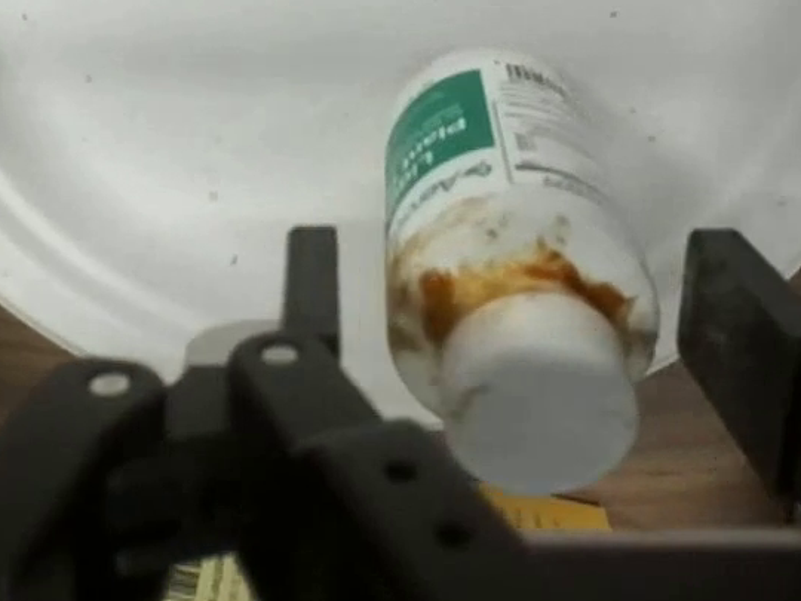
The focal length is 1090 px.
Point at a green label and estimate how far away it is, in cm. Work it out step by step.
Pixel: (441, 131)
Edge pixels: (385, 164), (486, 101)
Size in the image = sqrt((486 - 385)^2 + (164 - 101)^2) = 119 px
True size ≈ 2.3 cm
Distance = focal length * true size / size in the image = 1090 * 2.3 / 119 = 21.1 cm
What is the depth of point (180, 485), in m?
0.114
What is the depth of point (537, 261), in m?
0.158
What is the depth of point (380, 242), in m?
0.244
